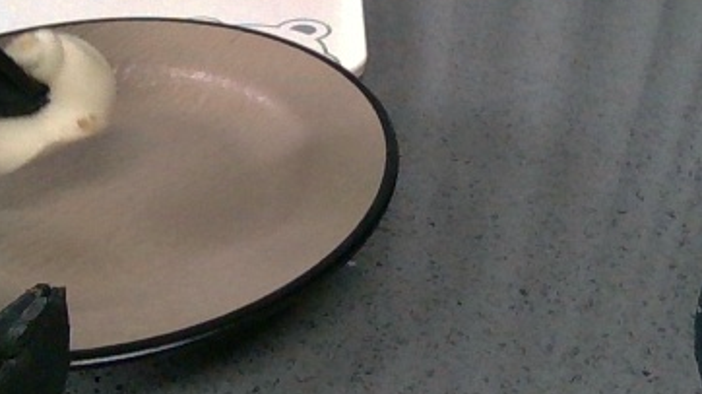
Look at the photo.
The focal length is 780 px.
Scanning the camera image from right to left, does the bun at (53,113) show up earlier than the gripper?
No.

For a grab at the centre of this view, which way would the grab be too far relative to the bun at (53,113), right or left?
Right.

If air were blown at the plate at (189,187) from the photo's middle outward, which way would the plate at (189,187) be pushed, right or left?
Left.

